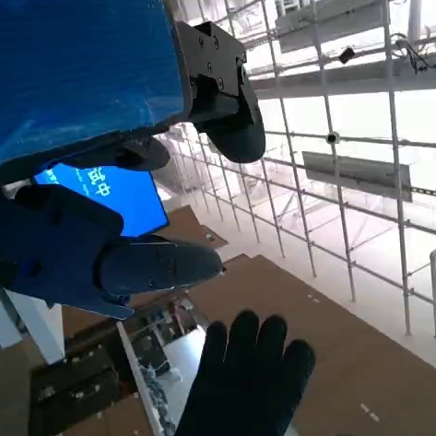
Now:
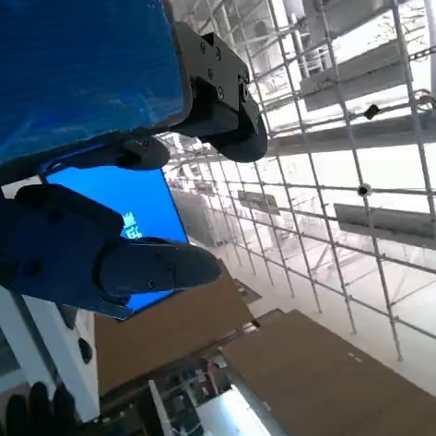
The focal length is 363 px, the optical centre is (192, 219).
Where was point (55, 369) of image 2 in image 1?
[16, 314]
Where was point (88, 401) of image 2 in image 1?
[52, 345]
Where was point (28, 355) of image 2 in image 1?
out of view
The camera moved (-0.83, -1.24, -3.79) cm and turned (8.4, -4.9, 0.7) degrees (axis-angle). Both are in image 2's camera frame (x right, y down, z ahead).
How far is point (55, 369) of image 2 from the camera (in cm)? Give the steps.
Match in image 1: (16, 314)
Lens distortion: small
Without the rotation = (16, 314) rotated by (-8.4, 4.9, -0.7) degrees = (47, 371)
Disparity in x = 47 - 55 = -8 px, too small to triangulate
Depth ≈ 100.7 cm
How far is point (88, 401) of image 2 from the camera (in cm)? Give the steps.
Match in image 1: (52, 345)
Lens distortion: small
Without the rotation = (52, 345) rotated by (-8.4, 4.9, -0.7) degrees = (81, 405)
Disparity in x = 81 - 88 = -7 px, too small to triangulate
Depth ≈ 100.2 cm
